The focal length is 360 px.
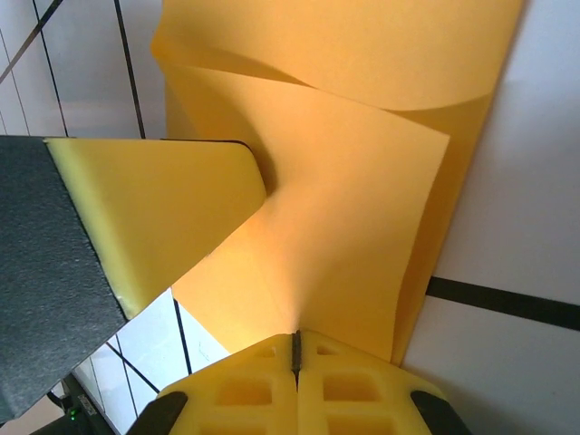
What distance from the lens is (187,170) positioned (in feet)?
0.239

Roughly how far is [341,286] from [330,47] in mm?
49

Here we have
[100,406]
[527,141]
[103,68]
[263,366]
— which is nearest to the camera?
[527,141]

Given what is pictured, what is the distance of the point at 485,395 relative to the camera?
0.207ft

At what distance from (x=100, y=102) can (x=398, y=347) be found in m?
0.154

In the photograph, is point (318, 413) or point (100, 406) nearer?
point (318, 413)

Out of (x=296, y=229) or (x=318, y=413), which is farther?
(x=296, y=229)

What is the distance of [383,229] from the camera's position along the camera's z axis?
2.71 inches

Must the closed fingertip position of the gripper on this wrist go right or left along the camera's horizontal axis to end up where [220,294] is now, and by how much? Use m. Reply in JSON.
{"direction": "left", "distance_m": 0.025}

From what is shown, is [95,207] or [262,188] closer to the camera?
[95,207]

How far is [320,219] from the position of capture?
0.079m

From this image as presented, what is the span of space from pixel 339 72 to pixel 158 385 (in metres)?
0.193

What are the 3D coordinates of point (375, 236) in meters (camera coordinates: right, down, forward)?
(0.017, 0.003, 0.070)

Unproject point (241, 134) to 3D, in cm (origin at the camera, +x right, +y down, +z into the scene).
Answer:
(-1.2, -2.2, 8.9)

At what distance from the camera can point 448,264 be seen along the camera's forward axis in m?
0.062

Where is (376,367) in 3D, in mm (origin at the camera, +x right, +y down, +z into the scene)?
(17, 29, 70)

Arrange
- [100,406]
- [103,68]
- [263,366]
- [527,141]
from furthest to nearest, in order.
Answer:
[100,406] → [103,68] → [263,366] → [527,141]

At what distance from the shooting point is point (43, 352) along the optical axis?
6.7 centimetres

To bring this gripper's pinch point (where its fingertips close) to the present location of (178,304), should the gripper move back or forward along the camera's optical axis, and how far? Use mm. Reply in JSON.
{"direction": "forward", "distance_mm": 56}

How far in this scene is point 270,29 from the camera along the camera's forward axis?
0.076 m

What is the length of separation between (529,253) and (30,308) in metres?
0.086

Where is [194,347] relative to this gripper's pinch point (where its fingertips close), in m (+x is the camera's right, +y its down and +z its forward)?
(-0.042, 0.018, 0.055)

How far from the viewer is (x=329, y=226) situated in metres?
0.078

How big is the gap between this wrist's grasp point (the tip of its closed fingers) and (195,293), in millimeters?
56

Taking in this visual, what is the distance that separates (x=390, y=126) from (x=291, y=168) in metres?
0.026

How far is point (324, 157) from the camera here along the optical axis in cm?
7.4

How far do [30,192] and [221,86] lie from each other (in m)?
0.048
